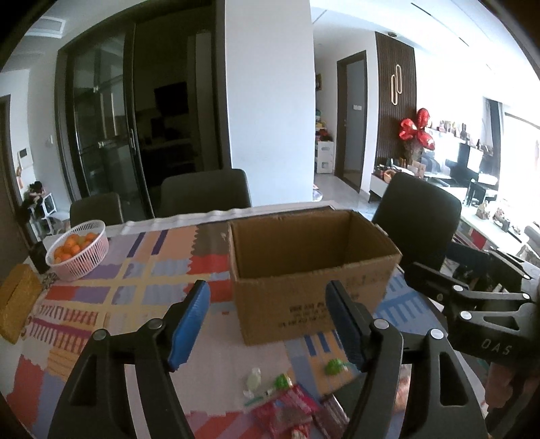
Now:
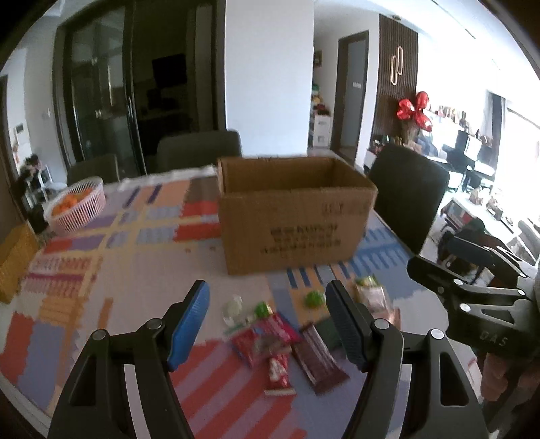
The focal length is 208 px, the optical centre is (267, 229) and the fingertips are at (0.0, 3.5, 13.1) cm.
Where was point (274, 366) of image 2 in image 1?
[295, 436]
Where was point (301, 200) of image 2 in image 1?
[322, 278]
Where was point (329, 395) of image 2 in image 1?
out of view
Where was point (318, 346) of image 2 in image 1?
[338, 414]
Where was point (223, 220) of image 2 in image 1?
[239, 299]
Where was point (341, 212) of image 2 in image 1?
[363, 282]
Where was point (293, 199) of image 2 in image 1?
[314, 279]
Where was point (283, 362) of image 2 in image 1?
[304, 431]
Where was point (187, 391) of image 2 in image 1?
out of view
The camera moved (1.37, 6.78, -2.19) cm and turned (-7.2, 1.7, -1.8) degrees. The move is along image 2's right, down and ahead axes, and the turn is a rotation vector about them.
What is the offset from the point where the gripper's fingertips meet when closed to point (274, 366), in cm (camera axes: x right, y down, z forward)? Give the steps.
Same point in image 1: (295, 436)
Lens distortion: too large to triangulate
Depth by eye ≈ 20.8 cm
Right of the camera ≈ 0.8 cm
Down from the camera ≈ 16.1 cm
Offset = (right, down, depth) - fingertips = (0.8, 16.1, 20.8) - (0.0, 3.5, 13.1) = (0.8, 12.6, 7.7) cm
Between the fingers? no
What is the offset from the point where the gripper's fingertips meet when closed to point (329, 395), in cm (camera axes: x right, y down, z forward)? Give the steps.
Same point in image 1: out of view, so can't triangulate
Depth by eye ≈ 18.6 cm
Right of the camera ≈ 7.5 cm
Down from the camera ≈ 20.2 cm
Offset = (right, down, depth) - fingertips = (7.5, 20.2, 18.6) - (0.0, 3.5, 13.1) = (7.5, 16.7, 5.5) cm
Between the fingers? no
